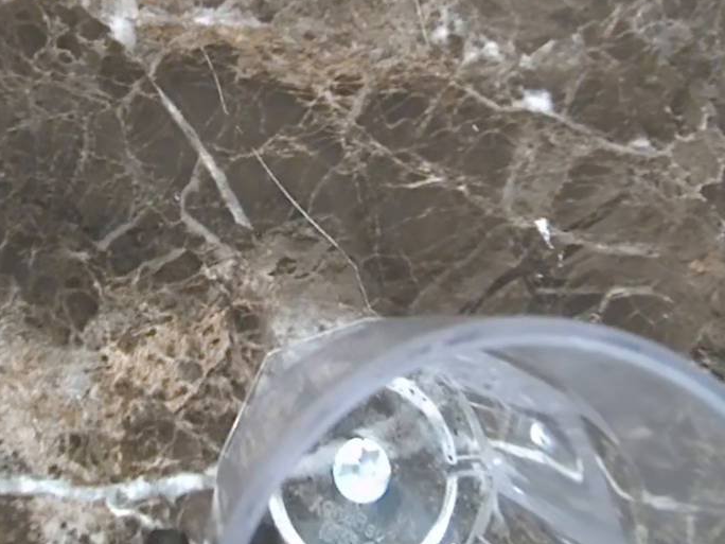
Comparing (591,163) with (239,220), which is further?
(591,163)

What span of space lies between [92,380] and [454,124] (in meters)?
0.115

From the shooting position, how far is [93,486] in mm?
167

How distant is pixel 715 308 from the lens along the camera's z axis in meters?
0.225

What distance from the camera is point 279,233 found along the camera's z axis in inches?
7.30

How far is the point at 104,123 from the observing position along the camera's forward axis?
17.2 centimetres

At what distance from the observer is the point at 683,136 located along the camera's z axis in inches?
8.91

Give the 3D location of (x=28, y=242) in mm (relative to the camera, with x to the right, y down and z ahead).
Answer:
(-83, -6, 164)

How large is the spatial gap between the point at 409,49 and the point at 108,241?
0.097 meters

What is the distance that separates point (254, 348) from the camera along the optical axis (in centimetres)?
18.2

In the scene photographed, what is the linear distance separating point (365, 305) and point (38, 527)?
0.093 m

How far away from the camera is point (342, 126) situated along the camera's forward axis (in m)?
0.193

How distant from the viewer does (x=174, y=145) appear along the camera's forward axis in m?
0.177

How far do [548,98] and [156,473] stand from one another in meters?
0.142

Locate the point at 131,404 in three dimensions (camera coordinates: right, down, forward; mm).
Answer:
(-57, 30, 171)

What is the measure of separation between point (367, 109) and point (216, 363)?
7.5 centimetres

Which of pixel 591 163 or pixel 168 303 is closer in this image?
pixel 168 303

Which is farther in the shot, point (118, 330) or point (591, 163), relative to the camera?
point (591, 163)

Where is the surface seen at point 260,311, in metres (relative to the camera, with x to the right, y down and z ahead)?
(-0.027, 0.009, 0.183)

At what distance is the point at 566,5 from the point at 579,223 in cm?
6.0

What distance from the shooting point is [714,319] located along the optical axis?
22.4cm
